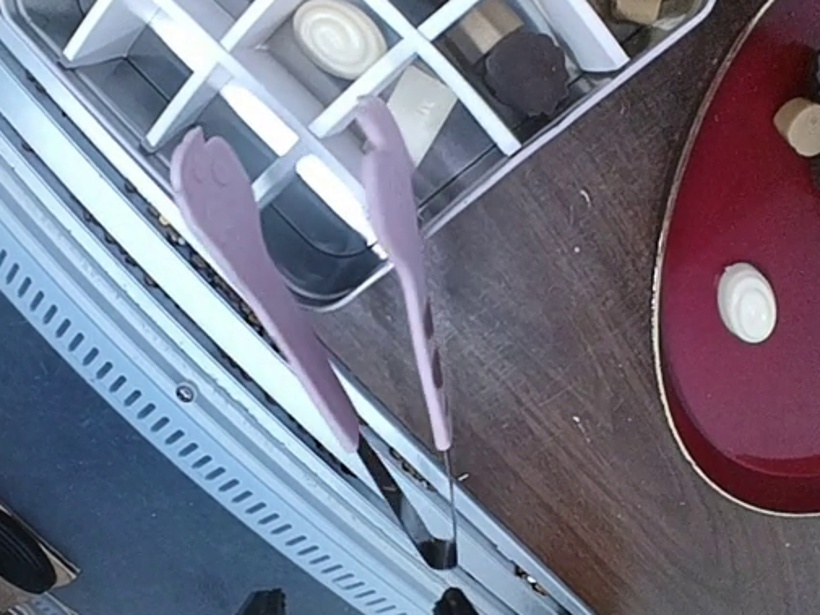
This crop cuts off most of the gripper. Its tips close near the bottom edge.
1. Say how far the tool tip is from the round red plate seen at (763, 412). (Unit: metres) Answer in a sentence.
Right now, the round red plate is 0.258 m from the gripper tips.
